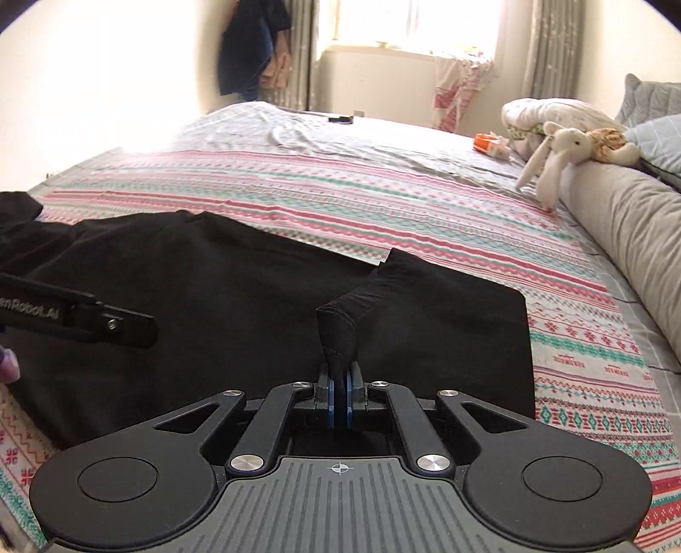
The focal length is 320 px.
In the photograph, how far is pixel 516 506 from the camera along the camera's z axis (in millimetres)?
41

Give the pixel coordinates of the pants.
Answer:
(341, 332)

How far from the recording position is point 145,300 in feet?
0.791

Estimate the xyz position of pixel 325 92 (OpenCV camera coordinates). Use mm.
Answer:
(-138, -1580, 2126)

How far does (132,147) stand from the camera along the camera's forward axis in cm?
82.7

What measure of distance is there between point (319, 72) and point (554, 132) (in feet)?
6.827

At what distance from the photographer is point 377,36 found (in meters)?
1.845

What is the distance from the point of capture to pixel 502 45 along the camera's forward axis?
5.080ft

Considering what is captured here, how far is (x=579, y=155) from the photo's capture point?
1.659 feet

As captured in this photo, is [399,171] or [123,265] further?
[399,171]

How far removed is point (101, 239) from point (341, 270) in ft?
0.919

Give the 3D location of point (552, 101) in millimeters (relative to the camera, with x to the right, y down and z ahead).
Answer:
(659, -611, 704)

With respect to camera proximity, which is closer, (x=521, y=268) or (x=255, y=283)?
(x=255, y=283)

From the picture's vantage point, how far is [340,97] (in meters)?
2.133

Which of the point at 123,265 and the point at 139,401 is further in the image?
the point at 123,265

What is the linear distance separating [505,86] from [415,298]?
7.692 feet

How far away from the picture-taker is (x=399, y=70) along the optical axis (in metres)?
1.909

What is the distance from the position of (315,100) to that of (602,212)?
231.1cm
